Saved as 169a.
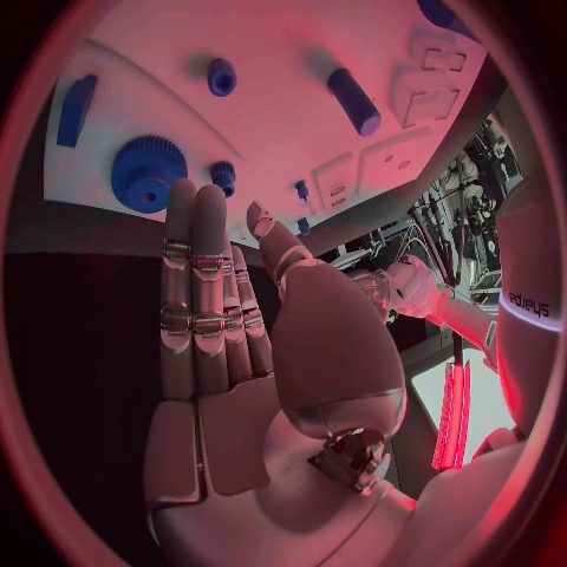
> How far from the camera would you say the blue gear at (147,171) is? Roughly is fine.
3 inches.
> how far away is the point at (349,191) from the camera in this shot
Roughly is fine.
9 inches.
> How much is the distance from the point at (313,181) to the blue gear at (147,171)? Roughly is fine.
7 inches.
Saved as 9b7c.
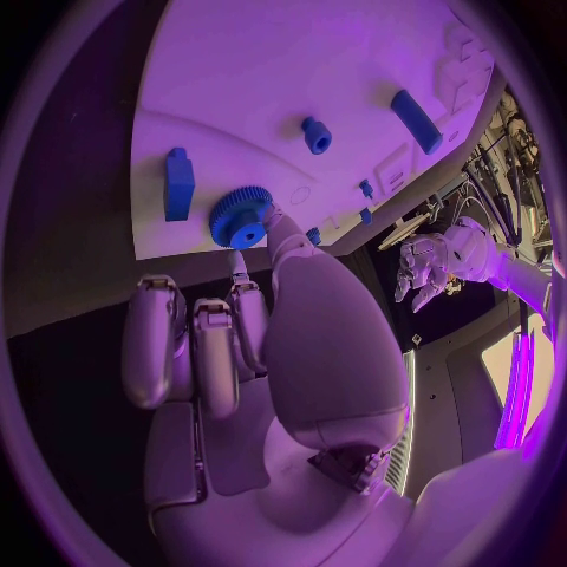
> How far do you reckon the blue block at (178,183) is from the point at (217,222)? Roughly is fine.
2 inches.
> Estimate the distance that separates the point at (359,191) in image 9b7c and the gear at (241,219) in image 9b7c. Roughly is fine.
7 inches.
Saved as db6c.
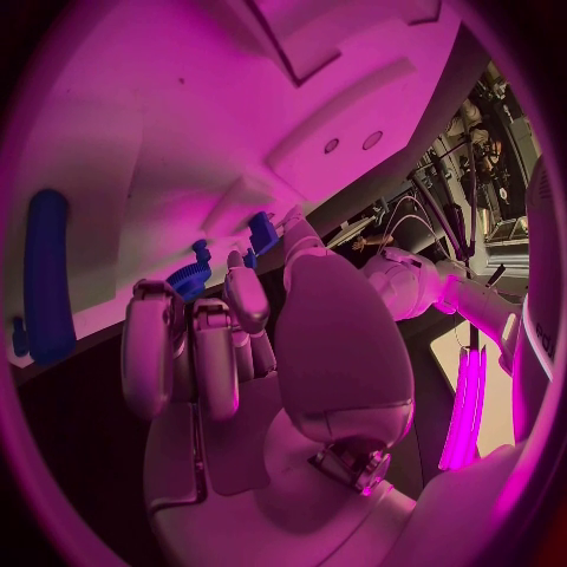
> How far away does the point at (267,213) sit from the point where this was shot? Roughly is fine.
6 inches.
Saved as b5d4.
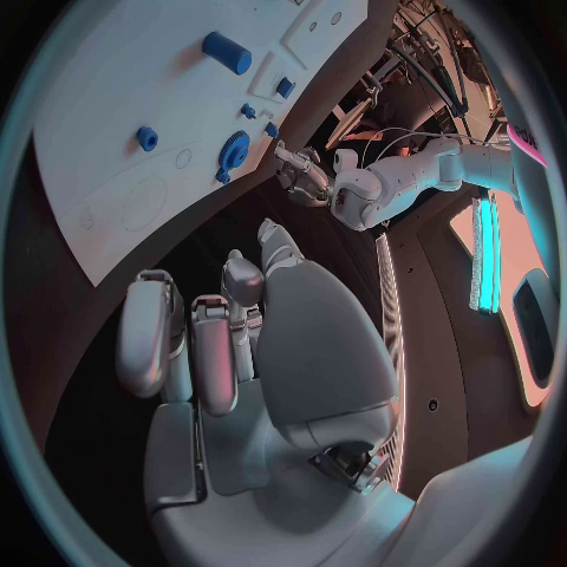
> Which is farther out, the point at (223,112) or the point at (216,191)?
The point at (216,191).
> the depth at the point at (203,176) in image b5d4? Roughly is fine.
8 inches.
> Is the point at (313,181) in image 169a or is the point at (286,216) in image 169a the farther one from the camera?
The point at (286,216) in image 169a.
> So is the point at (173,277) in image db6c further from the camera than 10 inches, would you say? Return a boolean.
False
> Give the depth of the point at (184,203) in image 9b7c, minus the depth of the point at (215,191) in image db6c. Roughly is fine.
-1 inch.
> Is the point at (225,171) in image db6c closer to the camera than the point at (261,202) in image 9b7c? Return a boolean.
True
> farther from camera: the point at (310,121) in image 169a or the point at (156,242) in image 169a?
The point at (156,242) in image 169a.
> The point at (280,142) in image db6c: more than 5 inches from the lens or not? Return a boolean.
False
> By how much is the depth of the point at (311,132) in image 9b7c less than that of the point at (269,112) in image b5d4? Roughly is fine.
6 inches.
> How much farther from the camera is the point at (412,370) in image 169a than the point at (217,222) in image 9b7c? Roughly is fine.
66 inches.
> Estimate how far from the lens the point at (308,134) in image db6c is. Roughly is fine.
3 inches.
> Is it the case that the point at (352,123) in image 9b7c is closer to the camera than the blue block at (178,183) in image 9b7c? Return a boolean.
False
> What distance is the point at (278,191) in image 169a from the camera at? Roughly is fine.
7 inches.
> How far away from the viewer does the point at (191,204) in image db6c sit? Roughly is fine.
3 inches.
